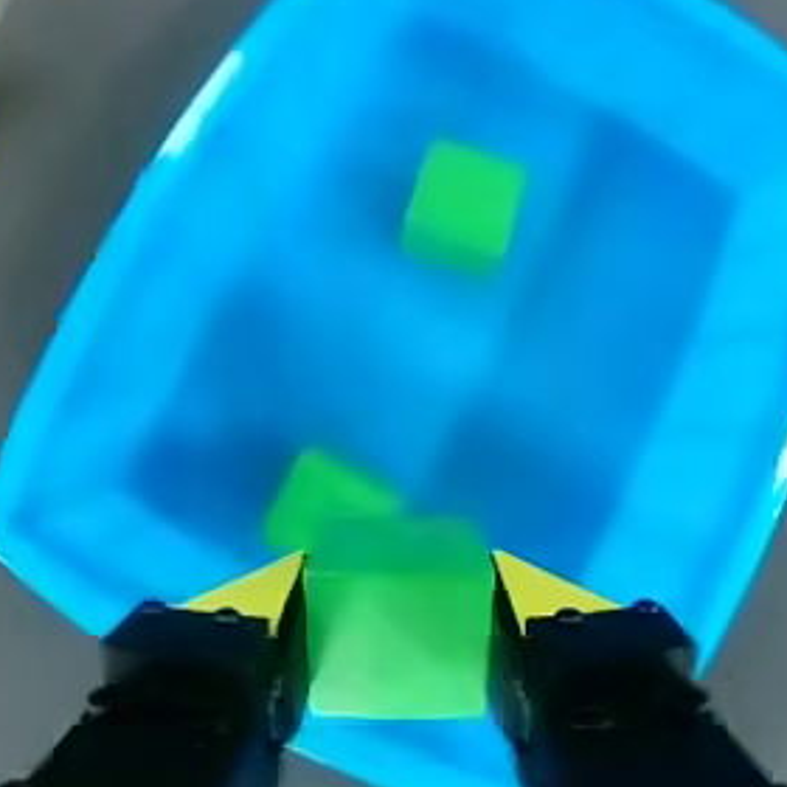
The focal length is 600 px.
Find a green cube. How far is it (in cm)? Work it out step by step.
Pixel: (467, 189)
Edge pixels: (415, 192), (514, 225)
Size in the image = sqrt((514 - 415)^2 + (225 - 192)^2) = 104 px
True size: about 2.9 cm
Distance from the camera = focal length * true size / size in the image = 600 * 2.9 / 104 = 16.7 cm
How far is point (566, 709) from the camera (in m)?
0.075
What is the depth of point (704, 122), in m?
0.184
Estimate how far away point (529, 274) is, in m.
0.195
